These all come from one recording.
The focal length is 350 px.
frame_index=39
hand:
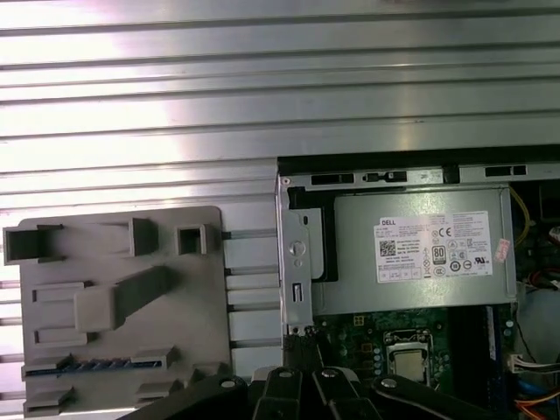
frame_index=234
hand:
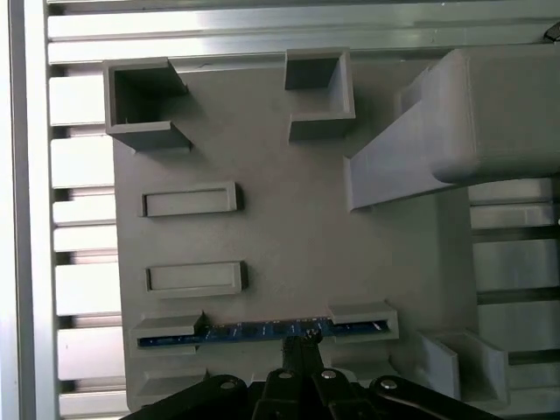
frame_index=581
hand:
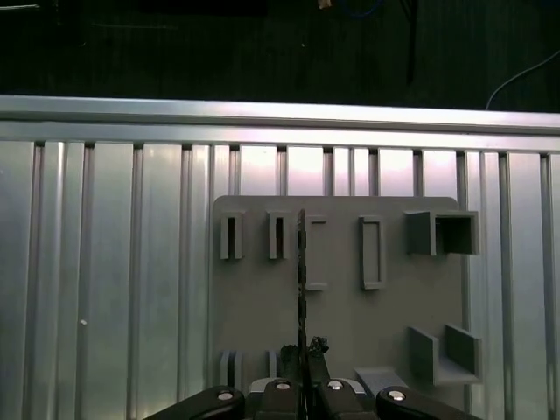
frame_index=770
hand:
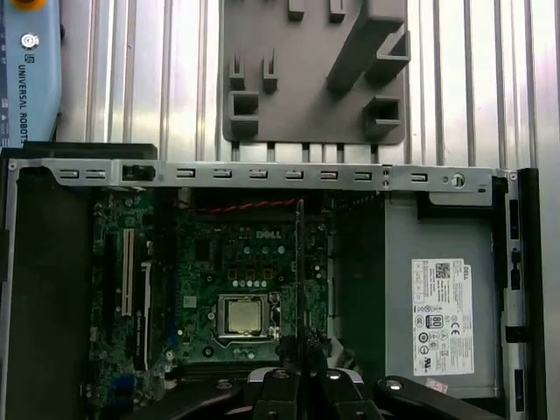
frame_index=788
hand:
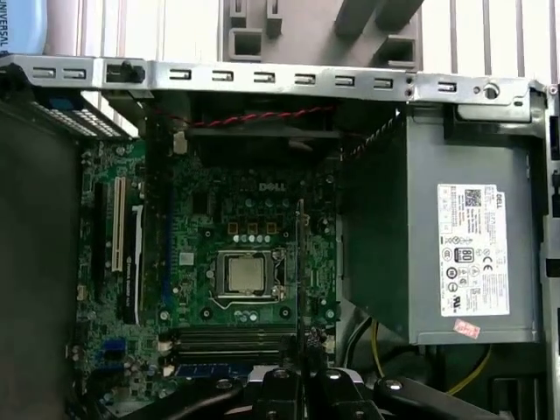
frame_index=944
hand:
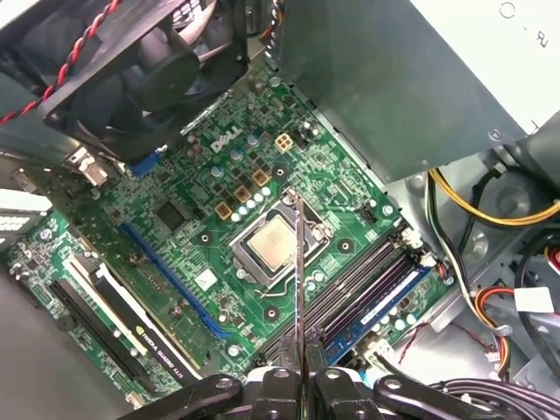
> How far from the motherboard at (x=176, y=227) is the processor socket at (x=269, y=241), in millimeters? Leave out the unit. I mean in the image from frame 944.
70
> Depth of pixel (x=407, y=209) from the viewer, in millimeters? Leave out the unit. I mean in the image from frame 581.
291
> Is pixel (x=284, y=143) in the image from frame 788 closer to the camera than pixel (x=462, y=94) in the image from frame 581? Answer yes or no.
Yes
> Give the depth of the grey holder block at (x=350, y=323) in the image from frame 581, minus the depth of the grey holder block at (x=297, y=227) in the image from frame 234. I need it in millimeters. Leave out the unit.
72
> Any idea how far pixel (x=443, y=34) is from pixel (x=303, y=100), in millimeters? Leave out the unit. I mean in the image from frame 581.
545
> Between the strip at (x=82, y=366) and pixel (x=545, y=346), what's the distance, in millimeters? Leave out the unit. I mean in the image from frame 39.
495
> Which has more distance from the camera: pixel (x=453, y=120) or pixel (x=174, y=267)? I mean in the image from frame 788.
pixel (x=174, y=267)
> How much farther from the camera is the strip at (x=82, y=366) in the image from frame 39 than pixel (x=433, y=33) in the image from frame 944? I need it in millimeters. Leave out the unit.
220
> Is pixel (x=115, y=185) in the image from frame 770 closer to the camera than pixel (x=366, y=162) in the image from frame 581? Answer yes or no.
Yes
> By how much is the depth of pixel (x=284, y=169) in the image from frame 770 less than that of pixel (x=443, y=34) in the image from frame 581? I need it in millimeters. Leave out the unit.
951
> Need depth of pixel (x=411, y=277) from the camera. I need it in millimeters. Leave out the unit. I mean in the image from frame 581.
288
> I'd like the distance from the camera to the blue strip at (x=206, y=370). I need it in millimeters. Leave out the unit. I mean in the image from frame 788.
314
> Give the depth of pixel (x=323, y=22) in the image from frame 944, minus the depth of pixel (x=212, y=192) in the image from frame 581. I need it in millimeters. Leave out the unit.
-102
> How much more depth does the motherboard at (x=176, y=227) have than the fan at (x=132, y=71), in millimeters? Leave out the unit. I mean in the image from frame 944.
110
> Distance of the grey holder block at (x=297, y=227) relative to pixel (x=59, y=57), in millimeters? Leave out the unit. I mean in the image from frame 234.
186
